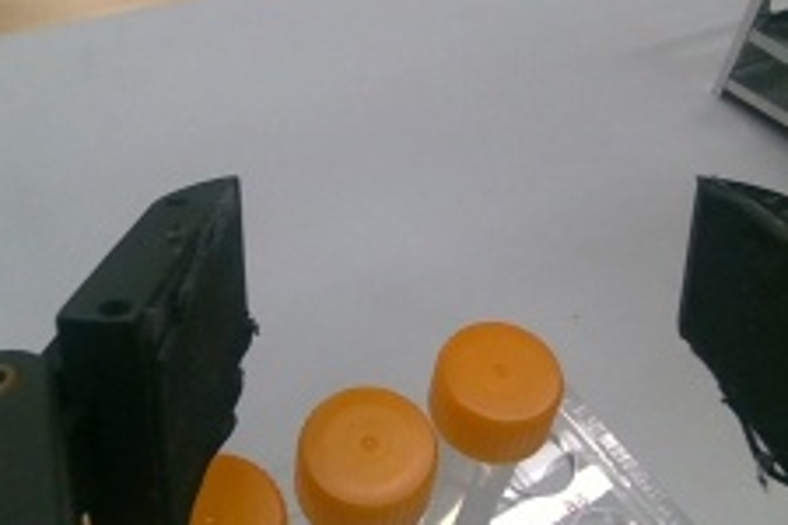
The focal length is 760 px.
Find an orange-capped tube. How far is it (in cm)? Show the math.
Location: (365, 446)
Edges: (306, 514), (418, 514)
Apparent size = 418 − 306 = 112 px
Physical size ≈ 1.6 cm
Depth = focal length × physical size ÷ apparent size = 760 × 1.6 ÷ 112 = 10.9 cm
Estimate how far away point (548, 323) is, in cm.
28.7
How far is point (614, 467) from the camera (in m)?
0.17
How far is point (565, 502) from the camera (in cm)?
16.2
